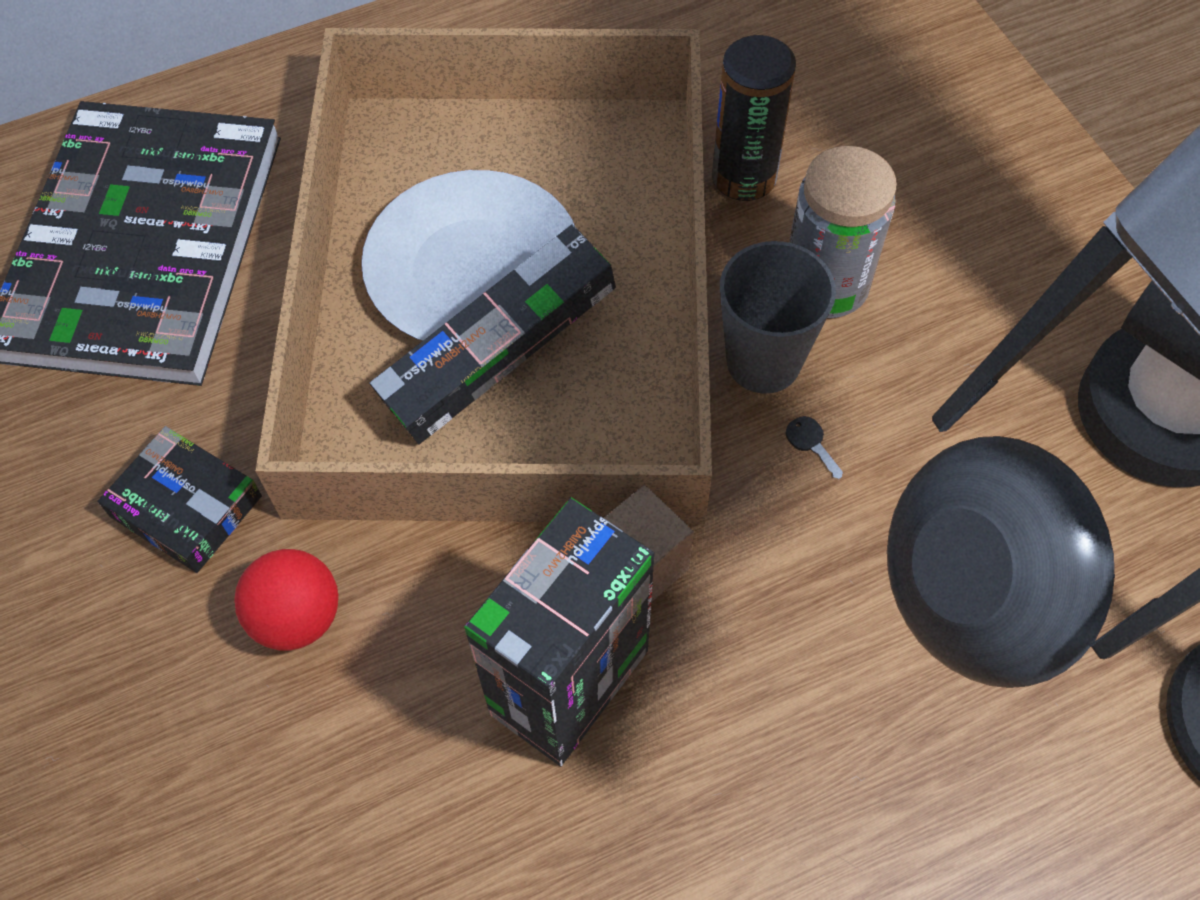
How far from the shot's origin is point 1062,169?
106.3 centimetres

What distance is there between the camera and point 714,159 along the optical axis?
103.6cm

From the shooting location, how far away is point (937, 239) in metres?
1.031

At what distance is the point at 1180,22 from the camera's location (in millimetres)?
1993

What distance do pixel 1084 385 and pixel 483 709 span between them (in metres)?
0.489

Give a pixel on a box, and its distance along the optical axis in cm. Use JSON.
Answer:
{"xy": [180, 499], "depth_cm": 89.9}

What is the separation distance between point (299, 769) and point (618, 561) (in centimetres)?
27.5

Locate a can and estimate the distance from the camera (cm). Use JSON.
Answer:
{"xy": [752, 116], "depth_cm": 96.0}

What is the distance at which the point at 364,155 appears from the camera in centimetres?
107.4

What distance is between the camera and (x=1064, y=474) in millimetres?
496

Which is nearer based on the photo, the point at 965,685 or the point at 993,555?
the point at 993,555

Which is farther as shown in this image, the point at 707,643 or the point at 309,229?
the point at 309,229

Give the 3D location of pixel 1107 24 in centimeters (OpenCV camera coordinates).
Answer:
(77.8, -65.2, 199.2)

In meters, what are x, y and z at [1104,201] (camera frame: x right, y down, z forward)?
(0.407, -0.200, 1.047)

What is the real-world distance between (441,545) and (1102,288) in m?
0.545

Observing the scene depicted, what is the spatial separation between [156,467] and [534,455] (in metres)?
0.265

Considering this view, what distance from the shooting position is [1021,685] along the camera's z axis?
514 mm

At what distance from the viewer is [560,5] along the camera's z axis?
3.795ft
